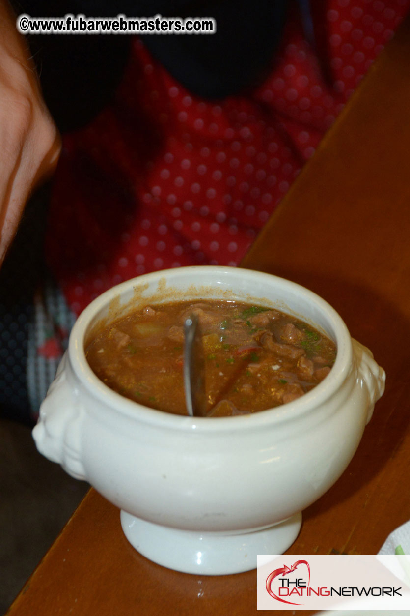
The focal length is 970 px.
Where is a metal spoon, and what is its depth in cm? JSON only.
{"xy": [194, 368], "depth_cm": 45.0}
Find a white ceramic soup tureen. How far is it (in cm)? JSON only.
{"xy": [208, 456], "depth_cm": 43.0}
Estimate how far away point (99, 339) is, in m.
0.509
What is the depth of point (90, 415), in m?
0.450
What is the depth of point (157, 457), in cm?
43.3
